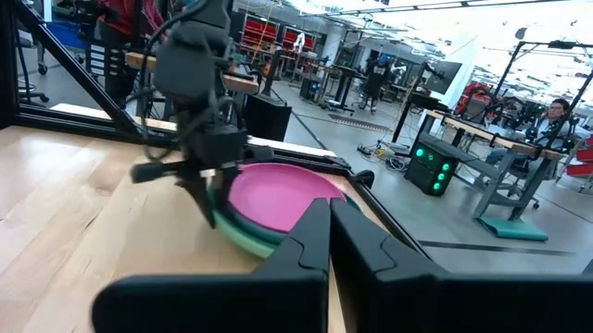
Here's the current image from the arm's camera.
**Say whether the spot at pixel (486, 224) sits closer to the lens than the spot at pixel (554, 219) does.
A) No
B) Yes**
B

**From this vantage point, how far off is the spot at pixel (459, 79)?
A) 20.57 meters
B) 11.52 meters
C) 6.45 meters
D) 3.61 meters**
D

**What's the z-distance of the spot at pixel (504, 228) from the camera?
A) 3.02 meters
B) 1.65 meters
C) 5.52 meters**
A

